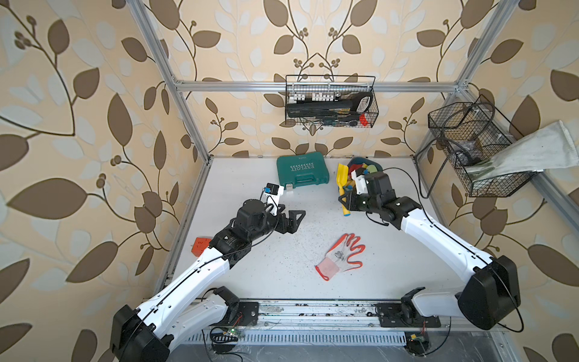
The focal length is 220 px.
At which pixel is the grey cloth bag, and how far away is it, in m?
(522, 156), 0.609 m
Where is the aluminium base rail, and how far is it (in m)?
(260, 322), 0.740 m
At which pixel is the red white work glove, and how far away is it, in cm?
(336, 259), 86.6 cm
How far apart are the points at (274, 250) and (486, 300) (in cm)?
67.0
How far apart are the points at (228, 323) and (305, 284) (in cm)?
28.8
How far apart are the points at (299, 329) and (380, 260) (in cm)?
39.3
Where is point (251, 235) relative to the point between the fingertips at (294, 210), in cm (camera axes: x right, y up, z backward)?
-11.2, -4.5, 15.6
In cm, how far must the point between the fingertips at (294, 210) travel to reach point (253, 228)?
19.8
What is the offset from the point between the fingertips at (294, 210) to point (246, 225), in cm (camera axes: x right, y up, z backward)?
-11.7, -0.9, 19.5
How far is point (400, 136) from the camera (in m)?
1.155
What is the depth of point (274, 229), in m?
0.659
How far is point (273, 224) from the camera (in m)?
0.647
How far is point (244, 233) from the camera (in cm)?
56.7
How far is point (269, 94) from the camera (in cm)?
98.0
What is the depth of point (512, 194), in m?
0.679
